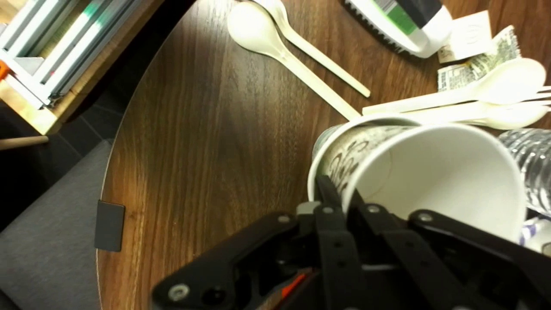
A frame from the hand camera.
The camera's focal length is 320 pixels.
Measured from the camera, the point at x=46, y=75 is 50.7cm away.
The estimated depth of the point at x=326, y=203 from the camera is 13.4cm.
The scene depth at the point at x=5, y=132 is 117.2cm.
Depth comparison of the point at x=384, y=94 and the point at x=456, y=163: the farther is the point at x=384, y=94.
